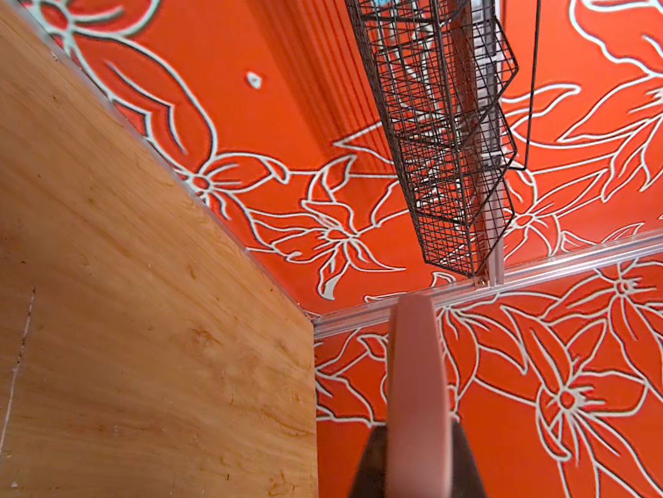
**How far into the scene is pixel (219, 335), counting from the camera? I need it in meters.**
approx. 0.568 meters

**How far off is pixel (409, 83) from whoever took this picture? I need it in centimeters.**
approx. 46.2 centimeters

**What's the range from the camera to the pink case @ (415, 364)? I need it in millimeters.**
approx. 80 millimeters

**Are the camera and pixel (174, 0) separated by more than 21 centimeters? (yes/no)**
yes

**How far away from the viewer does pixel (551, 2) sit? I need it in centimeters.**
approx. 39.7 centimeters

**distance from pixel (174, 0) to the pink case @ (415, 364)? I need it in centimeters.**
approx. 42.9 centimeters

